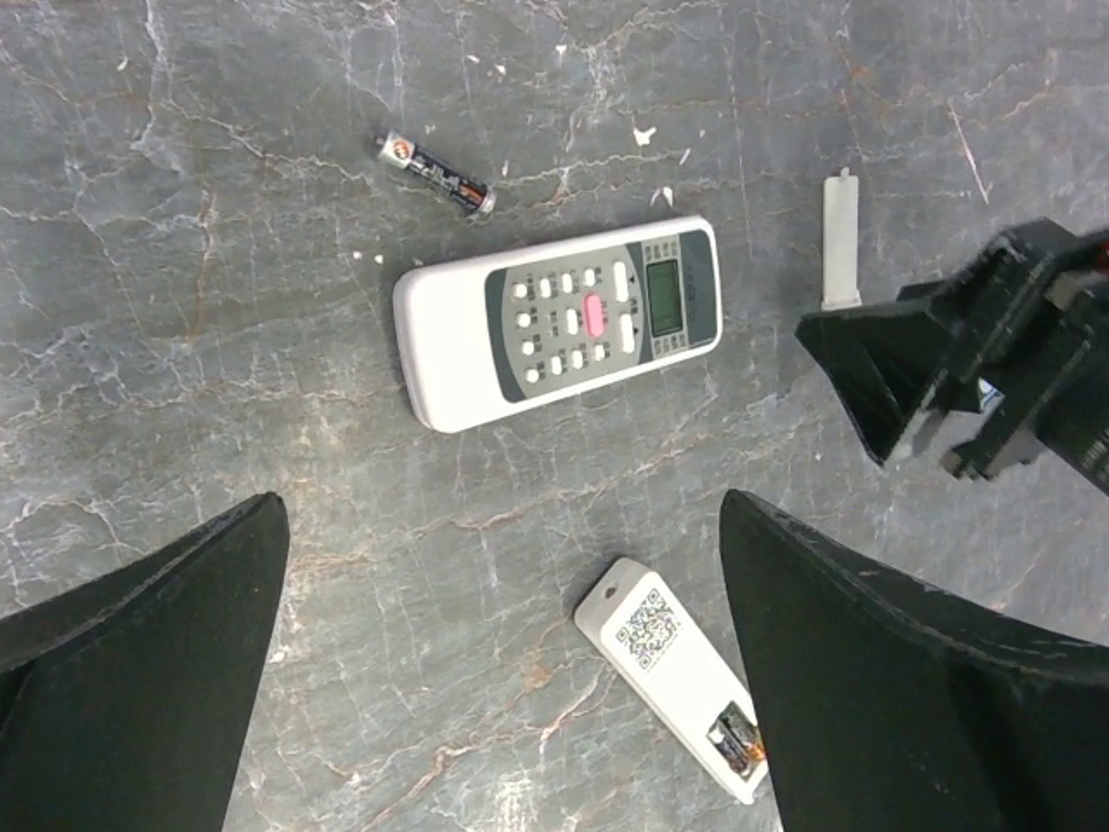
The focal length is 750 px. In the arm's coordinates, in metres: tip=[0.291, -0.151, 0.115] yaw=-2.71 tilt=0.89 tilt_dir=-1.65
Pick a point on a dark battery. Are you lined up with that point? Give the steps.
Dark battery: pixel (399, 151)
Going straight down, the gripper lands at: (332, 437)
Error right in the picture ≈ 0.020 m
Error up in the picture ≈ 0.087 m
Picture right, in the arm's axes = (cos(yaw), sin(yaw)) = (cos(-2.71), sin(-2.71)) = (-0.908, -0.418)
Picture up, in the arm's axes = (-sin(yaw), cos(yaw)) = (0.418, -0.908)
Move = error right · picture right + error up · picture up = 0.020 · (-0.908, -0.418) + 0.087 · (0.418, -0.908) = (0.018, -0.087) m
New position = tip + move = (0.291, -0.151) + (0.018, -0.087) = (0.309, -0.238) m
Length of the move = √(0.018² + (-0.087)²) = 0.089 m
Lined up (within 0.02 m)? 0.089 ≥ 0.02, so no
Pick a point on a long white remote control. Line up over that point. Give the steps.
Long white remote control: pixel (551, 319)
Going straight down, the gripper lands at: (332, 437)
Error right in the picture ≈ 0.073 m
Error up in the picture ≈ 0.036 m
Picture right, in the arm's axes = (cos(yaw), sin(yaw)) = (cos(-2.71), sin(-2.71)) = (-0.908, -0.418)
Picture up, in the arm's axes = (-sin(yaw), cos(yaw)) = (0.418, -0.908)
Move = error right · picture right + error up · picture up = 0.073 · (-0.908, -0.418) + 0.036 · (0.418, -0.908) = (-0.051, -0.063) m
New position = tip + move = (0.291, -0.151) + (-0.051, -0.063) = (0.240, -0.214) m
Length of the move = √((-0.051)² + (-0.063)²) = 0.081 m
Lined up before the move (within 0.02 m)? 0.081 ≥ 0.02, so no
